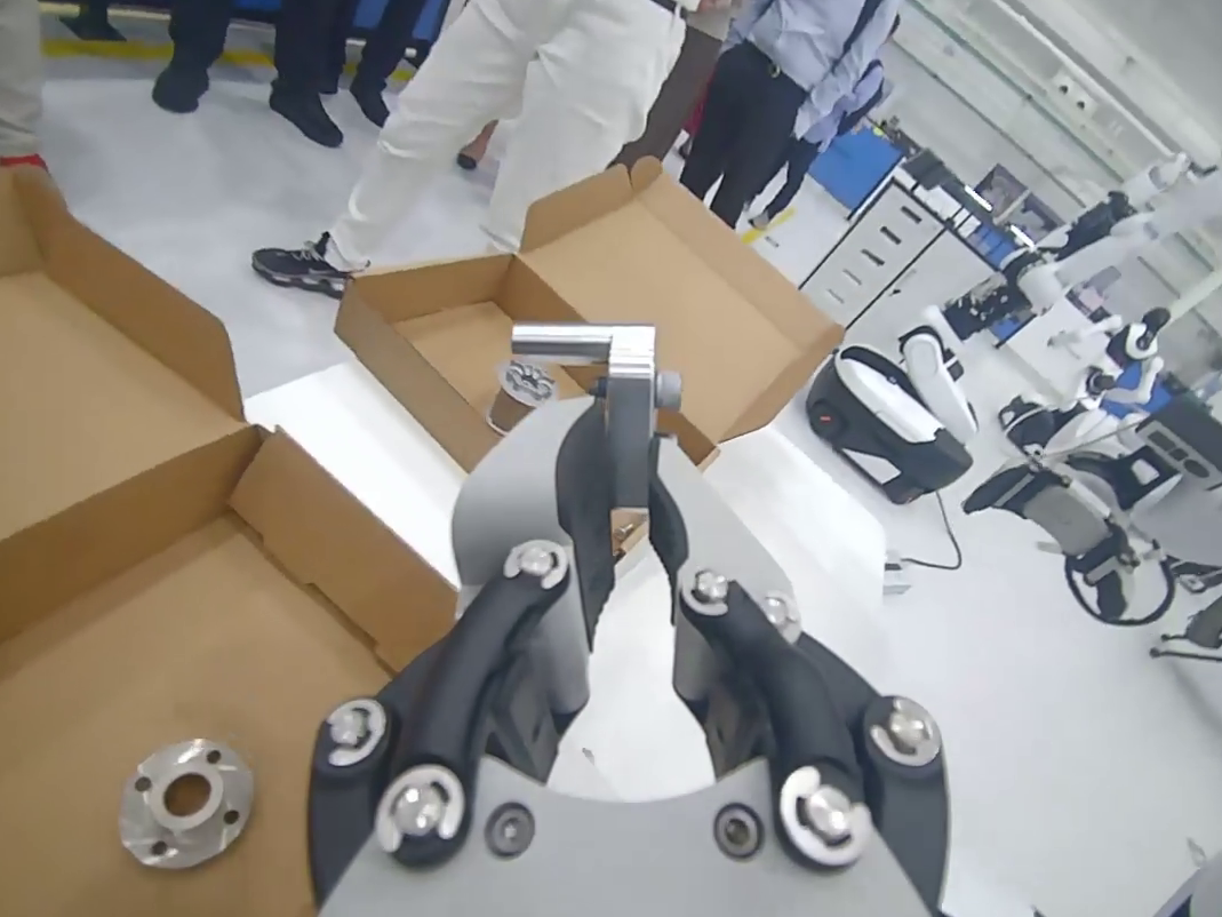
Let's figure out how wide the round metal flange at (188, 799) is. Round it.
6 cm
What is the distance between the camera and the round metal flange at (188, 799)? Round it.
24 cm
